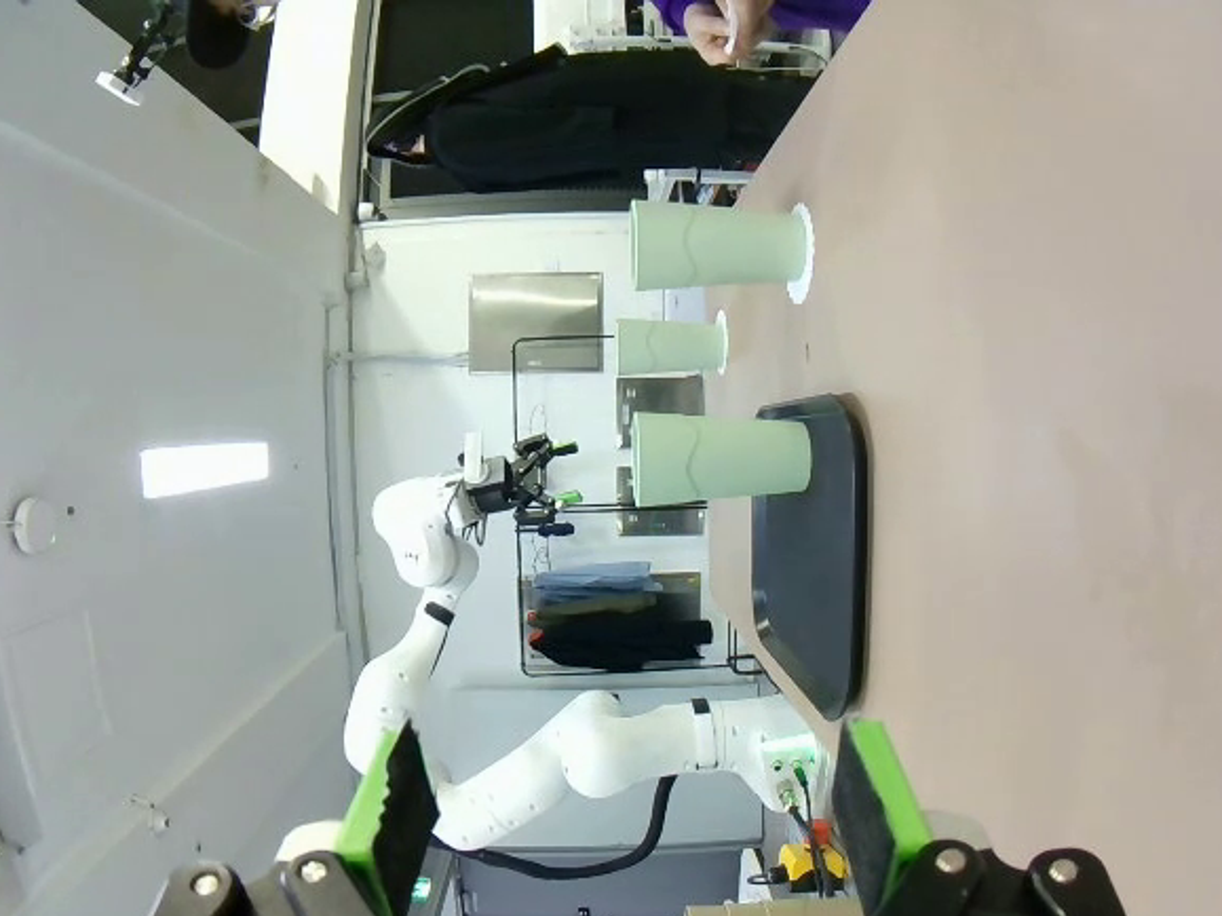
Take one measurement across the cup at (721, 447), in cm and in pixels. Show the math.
Physical size ≈ 6.9 cm
Endpoints: (721, 418), (721, 497)
Size in the image = 497 − 418 = 79 px
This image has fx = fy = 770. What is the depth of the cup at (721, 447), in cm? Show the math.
Depth = focal length × physical size / size in the image = 770 × 6.9 / 79 = 67.3 cm
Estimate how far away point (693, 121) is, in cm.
213.6
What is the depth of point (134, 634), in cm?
219.7
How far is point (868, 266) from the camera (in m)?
0.513
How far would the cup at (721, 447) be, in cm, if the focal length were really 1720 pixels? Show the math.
Depth = focal length × physical size / size in the image = 1720 × 6.9 / 79 = 150.2 cm
